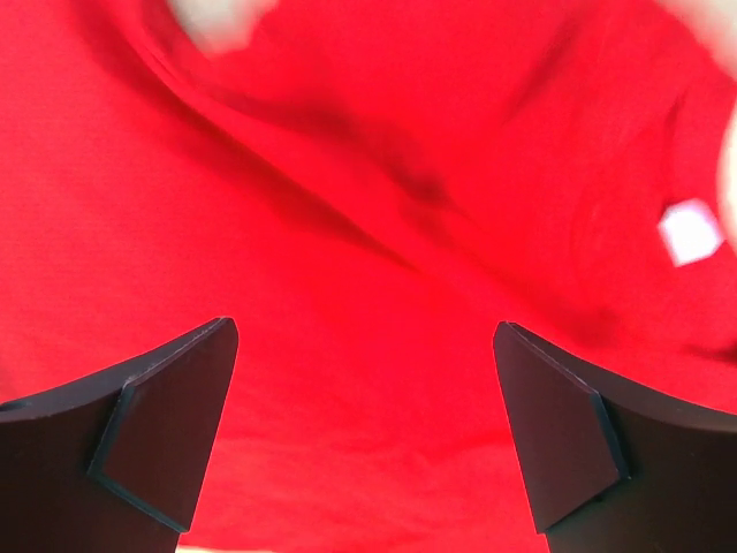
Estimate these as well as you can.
How far is the point at (252, 209) from me, looking through this camera?
=> 289 millimeters
distance from camera to the point at (518, 29)?
=> 242 millimeters
What is the depth value of the point at (106, 423)?
=> 77 millimeters
what depth is the point at (335, 27) at
=> 256 millimeters
Given the point at (700, 437) and the point at (606, 463), return the one closer to the camera.
=> The point at (700, 437)
How far away from the viewer does the point at (641, 430) sit?
=> 69 millimeters
How far is the point at (606, 463) to the point at (518, 29)?
=> 236 millimeters
